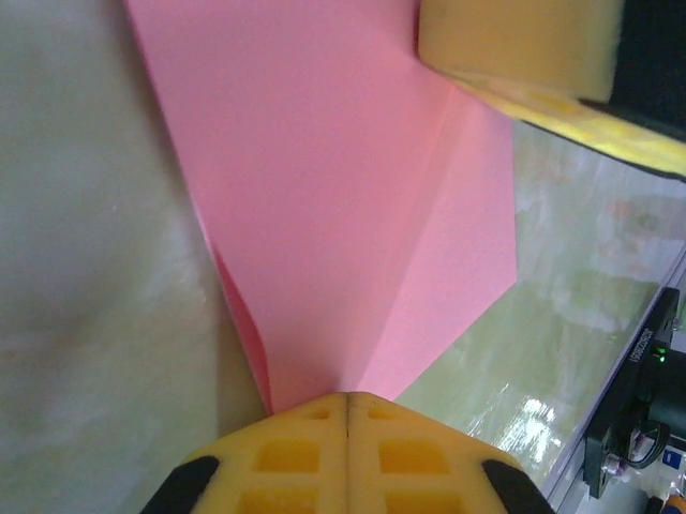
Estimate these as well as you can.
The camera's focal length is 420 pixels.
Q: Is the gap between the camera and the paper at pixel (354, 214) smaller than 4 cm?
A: nope
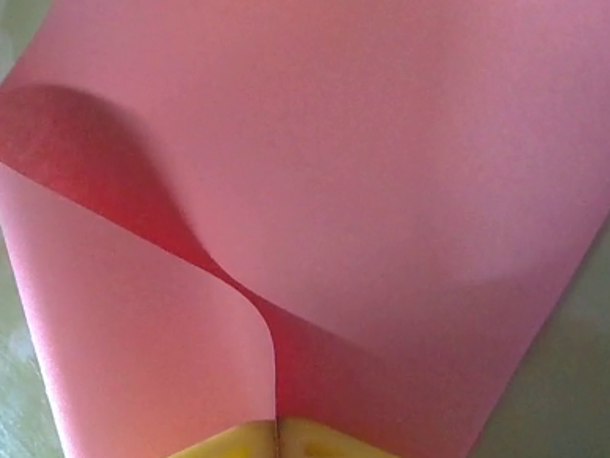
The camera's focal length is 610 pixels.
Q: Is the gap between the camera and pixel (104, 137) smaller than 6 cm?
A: nope
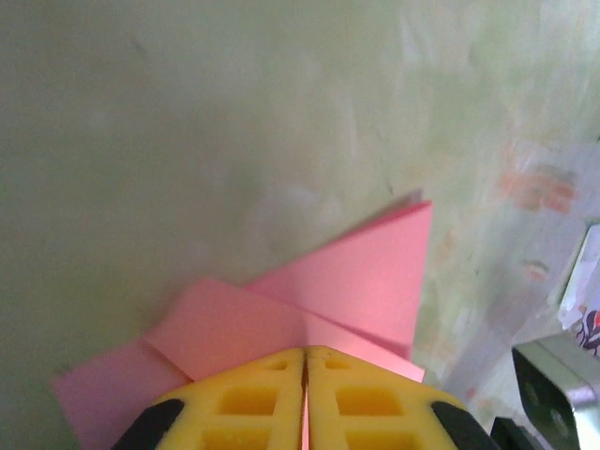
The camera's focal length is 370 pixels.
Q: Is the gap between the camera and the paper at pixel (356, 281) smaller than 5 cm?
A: nope
